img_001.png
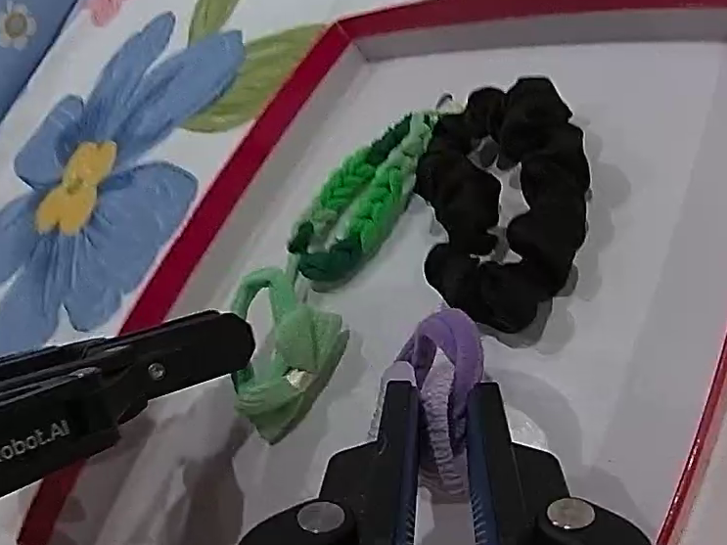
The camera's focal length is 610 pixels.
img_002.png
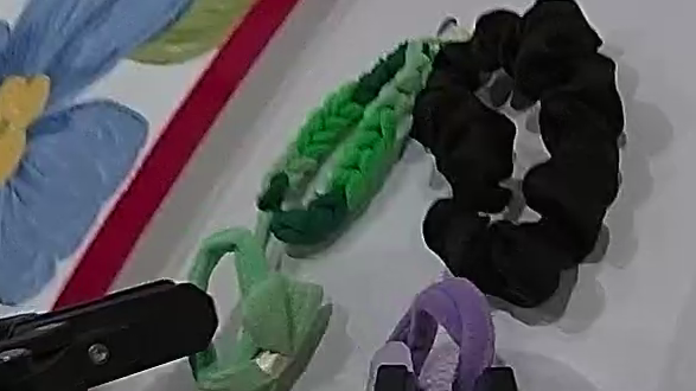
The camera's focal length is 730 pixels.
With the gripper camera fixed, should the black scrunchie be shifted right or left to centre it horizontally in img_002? left
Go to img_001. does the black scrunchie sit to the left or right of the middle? right
